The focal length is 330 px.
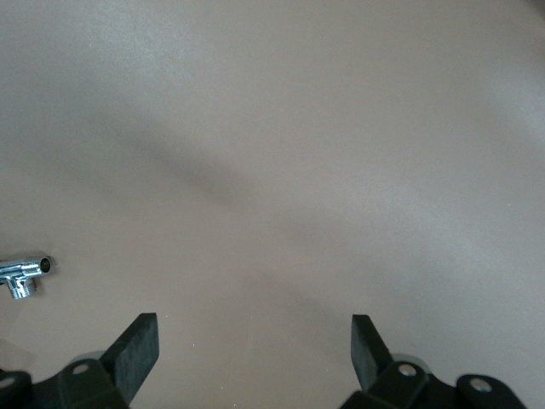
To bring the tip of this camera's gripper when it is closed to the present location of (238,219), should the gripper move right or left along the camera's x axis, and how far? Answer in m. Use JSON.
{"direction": "left", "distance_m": 0.025}

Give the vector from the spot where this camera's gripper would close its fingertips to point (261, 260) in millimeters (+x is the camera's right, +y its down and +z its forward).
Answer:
(-4, -10, 167)

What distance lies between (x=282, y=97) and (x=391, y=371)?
252mm

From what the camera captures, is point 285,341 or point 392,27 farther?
point 285,341

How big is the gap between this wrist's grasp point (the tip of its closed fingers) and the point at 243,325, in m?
0.191

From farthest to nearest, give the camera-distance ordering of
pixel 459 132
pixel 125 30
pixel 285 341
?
pixel 285 341, pixel 459 132, pixel 125 30

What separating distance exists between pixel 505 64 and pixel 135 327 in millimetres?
364

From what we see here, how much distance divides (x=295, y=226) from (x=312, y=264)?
0.044 meters

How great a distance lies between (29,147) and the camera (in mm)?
306

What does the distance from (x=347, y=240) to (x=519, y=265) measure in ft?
0.598

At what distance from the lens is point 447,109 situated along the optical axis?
0.307 metres

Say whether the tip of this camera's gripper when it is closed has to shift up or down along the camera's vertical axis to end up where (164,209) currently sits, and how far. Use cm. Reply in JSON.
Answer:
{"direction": "up", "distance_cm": 6.1}

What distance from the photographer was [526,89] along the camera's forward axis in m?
0.305

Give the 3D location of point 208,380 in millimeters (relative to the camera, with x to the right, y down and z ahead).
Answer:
(-73, 187, 356)

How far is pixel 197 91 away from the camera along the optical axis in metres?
0.300

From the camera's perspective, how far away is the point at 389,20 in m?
0.292

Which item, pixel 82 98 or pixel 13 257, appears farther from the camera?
pixel 13 257

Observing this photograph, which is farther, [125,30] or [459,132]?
[459,132]

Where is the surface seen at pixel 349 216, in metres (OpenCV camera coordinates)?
(0.073, 0.008, 0.324)

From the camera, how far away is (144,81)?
297mm

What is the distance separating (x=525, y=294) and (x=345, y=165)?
0.780ft

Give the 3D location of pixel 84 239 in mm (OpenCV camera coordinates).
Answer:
(-188, 31, 324)

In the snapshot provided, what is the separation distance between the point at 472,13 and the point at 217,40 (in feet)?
0.749

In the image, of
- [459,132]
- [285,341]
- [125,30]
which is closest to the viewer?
[125,30]

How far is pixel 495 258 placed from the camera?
1.100 ft

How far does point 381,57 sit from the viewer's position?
297 millimetres

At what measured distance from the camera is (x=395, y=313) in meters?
0.345
